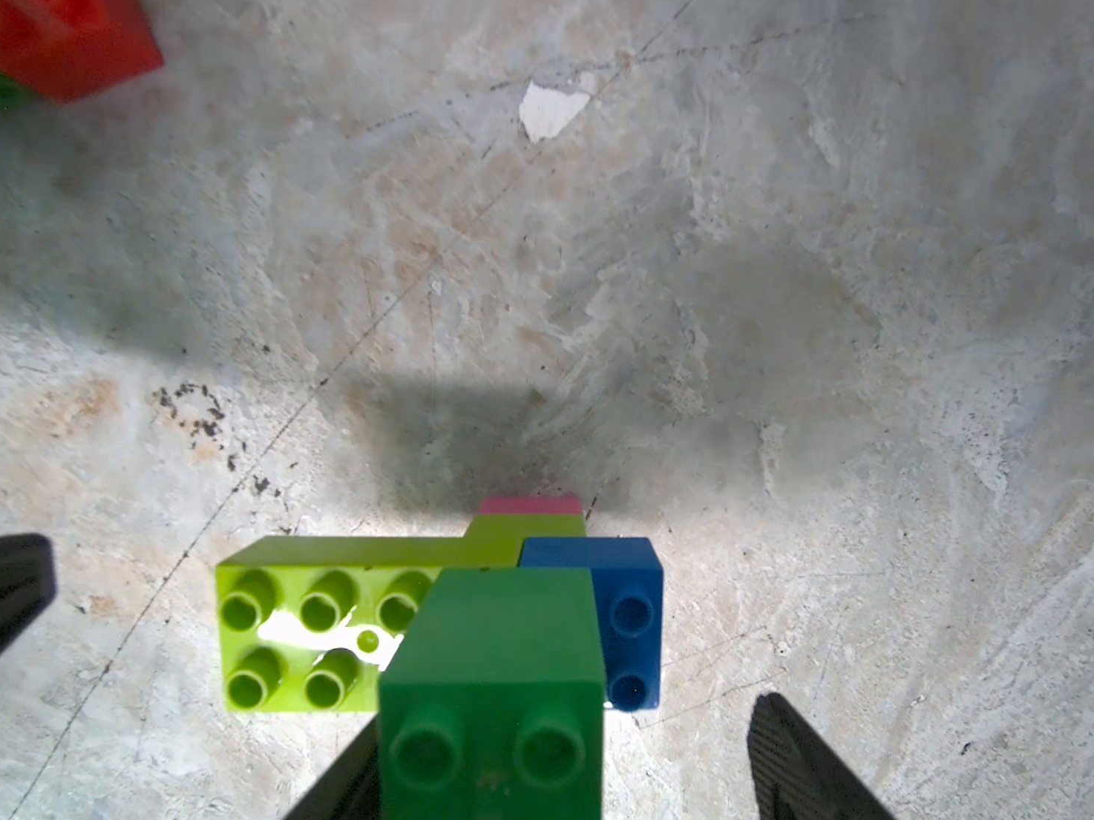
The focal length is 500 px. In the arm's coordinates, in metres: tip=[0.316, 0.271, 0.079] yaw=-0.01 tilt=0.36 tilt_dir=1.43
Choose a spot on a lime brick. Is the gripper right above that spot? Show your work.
Lime brick: pixel (309, 614)
Spot straight below the gripper: (577, 723)
Offset right in the picture ≈ -0.057 m
Offset up in the picture ≈ 0.013 m
Picture right, in the arm's axes = (cos(yaw), sin(yaw)) = (cos(-0.01), sin(-0.01)) = (1.000, -0.010)
Picture up, in the arm's axes = (-sin(yaw), cos(yaw)) = (0.010, 1.000)
Move = offset right × picture right + offset up × picture up = -0.057 × (1.000, -0.010) + 0.013 × (0.010, 1.000) = (-0.057, 0.014) m
Goal = tip + move = (0.316, 0.271) + (-0.057, 0.014) = (0.259, 0.285) m
Length of the move = √((-0.057)² + 0.014²) = 0.059 m
Lined up (within 0.02 m)? 0.059 ≥ 0.02, so no
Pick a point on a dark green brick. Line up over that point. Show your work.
Dark green brick: pixel (492, 731)
Spot straight below the gripper: (577, 723)
Offset right in the picture ≈ -0.013 m
Offset up in the picture ≈ 0.017 m
Picture right, in the arm's axes = (cos(yaw), sin(yaw)) = (cos(-0.01), sin(-0.01)) = (1.000, -0.010)
Picture up, in the arm's axes = (-sin(yaw), cos(yaw)) = (0.010, 1.000)
Move = offset right × picture right + offset up × picture up = -0.013 × (1.000, -0.010) + 0.017 × (0.010, 1.000) = (-0.013, 0.017) m
Goal = tip + move = (0.316, 0.271) + (-0.013, 0.017) = (0.303, 0.288) m
Length of the move = √((-0.013)² + 0.017²) = 0.021 m
Lined up before the move (within 0.02 m)? 0.021 ≥ 0.02, so no
